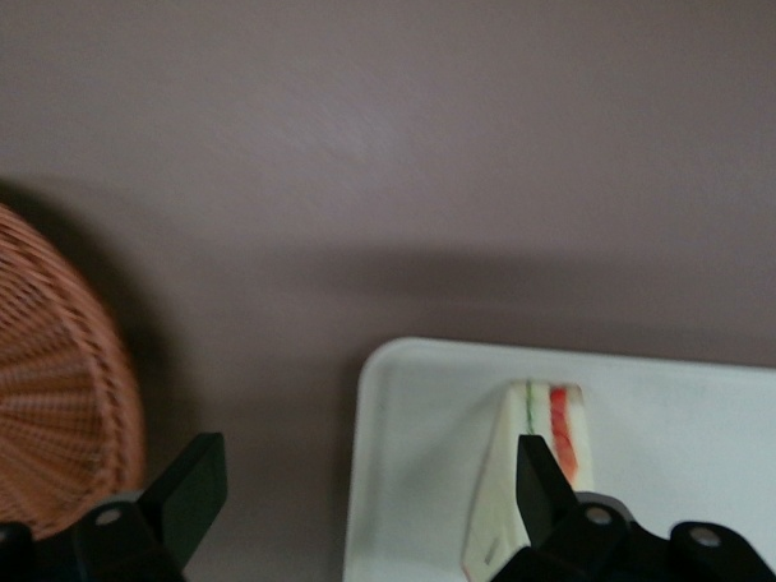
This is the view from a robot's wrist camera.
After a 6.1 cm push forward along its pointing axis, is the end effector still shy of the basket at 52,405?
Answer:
Yep.
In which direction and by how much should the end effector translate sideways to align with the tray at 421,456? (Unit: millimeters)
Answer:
It comes to 20 mm to the right.
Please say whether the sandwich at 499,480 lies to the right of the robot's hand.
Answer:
Yep.
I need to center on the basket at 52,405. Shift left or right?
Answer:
left
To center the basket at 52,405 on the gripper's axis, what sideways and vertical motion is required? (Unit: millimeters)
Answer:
In the tool frame, pointing the fingers straight at the basket at 52,405 calls for a shift of 210 mm to the left and 47 mm down.
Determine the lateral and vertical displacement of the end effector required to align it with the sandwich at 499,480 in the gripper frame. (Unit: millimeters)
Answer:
You'd move 72 mm to the right and 108 mm down.
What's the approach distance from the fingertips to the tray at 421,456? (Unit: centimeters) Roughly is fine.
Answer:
About 16 cm, forward only.
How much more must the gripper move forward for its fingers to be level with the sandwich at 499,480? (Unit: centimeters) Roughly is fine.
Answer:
15 cm forward.
